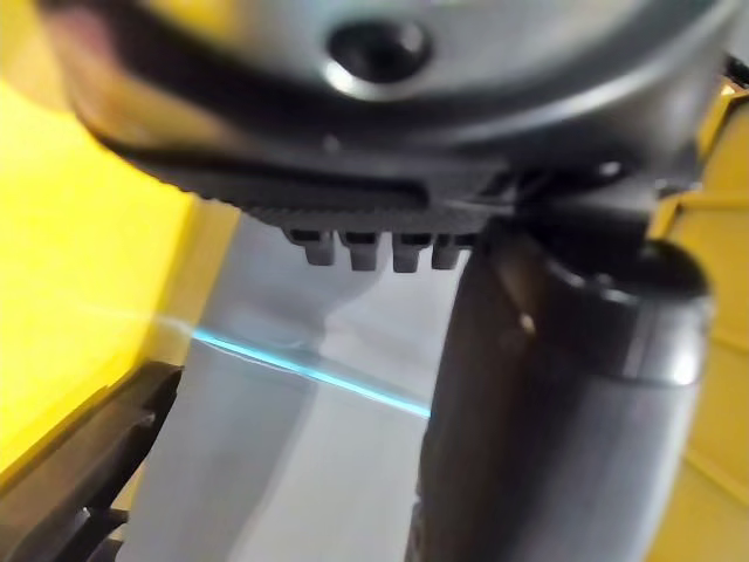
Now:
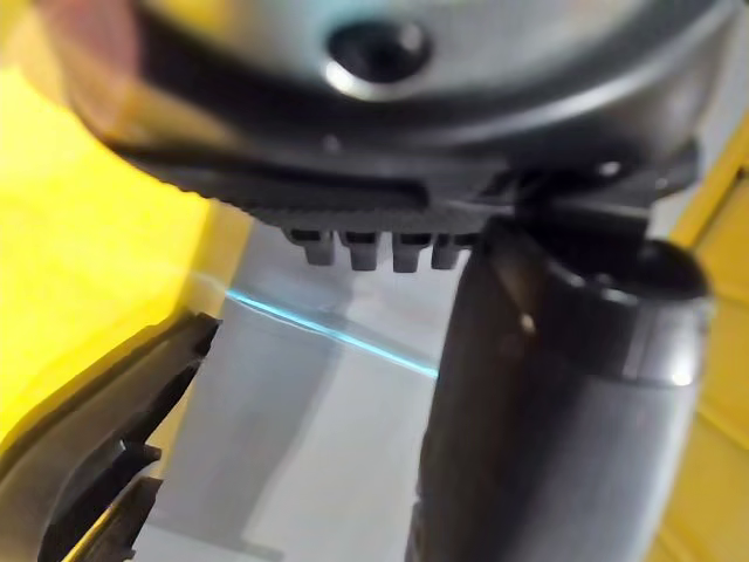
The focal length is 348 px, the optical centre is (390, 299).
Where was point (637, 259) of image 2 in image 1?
on the gripper
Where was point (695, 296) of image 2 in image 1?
on the gripper
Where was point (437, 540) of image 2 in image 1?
on the gripper
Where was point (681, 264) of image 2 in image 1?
on the gripper
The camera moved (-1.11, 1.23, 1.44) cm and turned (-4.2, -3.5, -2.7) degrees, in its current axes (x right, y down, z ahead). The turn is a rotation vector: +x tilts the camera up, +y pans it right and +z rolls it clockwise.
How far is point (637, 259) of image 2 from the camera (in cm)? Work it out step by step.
Match in image 1: it moves with the camera, so can't triangulate
Estimated depth ~ 5.2 cm
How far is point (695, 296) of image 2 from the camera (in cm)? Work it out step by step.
Match in image 1: it moves with the camera, so can't triangulate
Estimated depth ~ 4.8 cm
